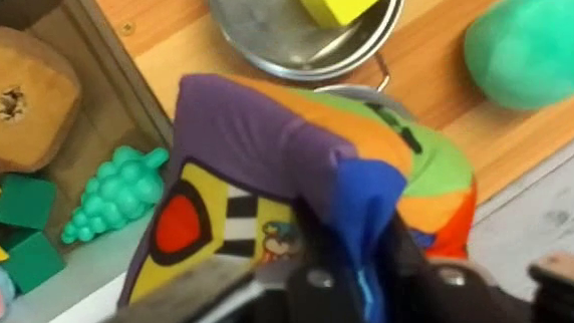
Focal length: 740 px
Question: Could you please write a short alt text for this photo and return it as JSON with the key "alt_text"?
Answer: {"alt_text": "A robot gripper holding a colorful fabric item above a wooden surface with toys and metal cookware"}

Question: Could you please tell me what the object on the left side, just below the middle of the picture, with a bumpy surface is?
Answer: It is a green toy bunch of grapes.

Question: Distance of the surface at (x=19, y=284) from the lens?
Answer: 40.5 cm.

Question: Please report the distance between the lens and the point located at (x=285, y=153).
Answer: 16.1 cm.

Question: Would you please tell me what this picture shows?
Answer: A gripper is holding a multicolored cloth item over a wooden surface, with metal cookware, a green object and a bin of toy pieces around it.

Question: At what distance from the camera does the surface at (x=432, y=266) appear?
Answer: 13.5 cm.

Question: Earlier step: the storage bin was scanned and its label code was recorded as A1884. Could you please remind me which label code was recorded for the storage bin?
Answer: The label code recorded for the storage bin was A1884.

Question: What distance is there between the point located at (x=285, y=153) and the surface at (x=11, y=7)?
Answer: 27.7 cm.

